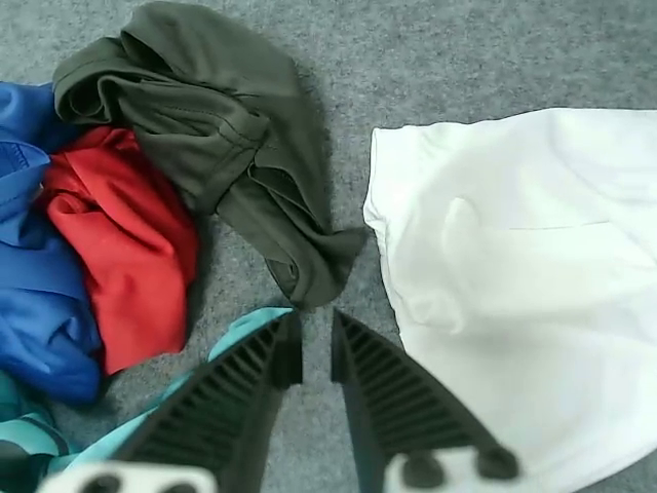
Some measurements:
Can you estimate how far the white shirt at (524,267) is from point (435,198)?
66 mm
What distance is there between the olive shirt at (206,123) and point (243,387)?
184 mm
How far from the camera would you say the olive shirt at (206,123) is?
250 mm
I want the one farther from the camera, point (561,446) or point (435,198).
point (435,198)
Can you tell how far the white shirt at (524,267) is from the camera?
273 mm
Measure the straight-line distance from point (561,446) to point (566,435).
6 mm
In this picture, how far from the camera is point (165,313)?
257 mm
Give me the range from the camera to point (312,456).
253 mm
